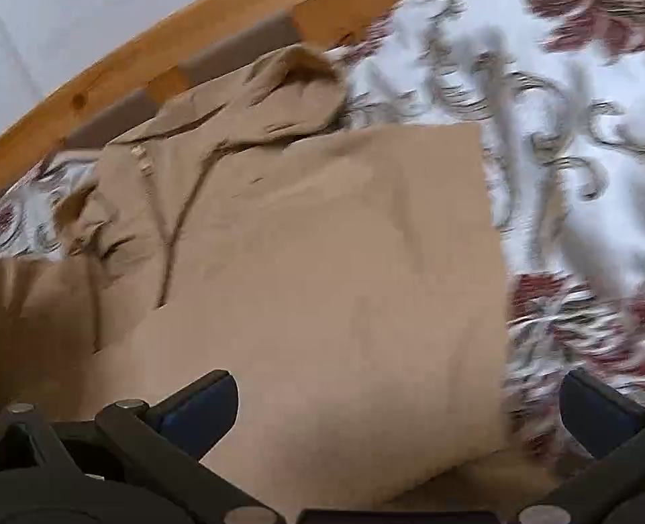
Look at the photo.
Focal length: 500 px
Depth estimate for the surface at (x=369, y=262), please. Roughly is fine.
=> About 0.33 meters
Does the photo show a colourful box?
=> Nope
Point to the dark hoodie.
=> I can't spot any dark hoodie.
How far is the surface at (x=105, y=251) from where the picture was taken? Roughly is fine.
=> About 0.46 meters
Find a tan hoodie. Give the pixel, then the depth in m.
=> (x=325, y=261), 0.35 meters
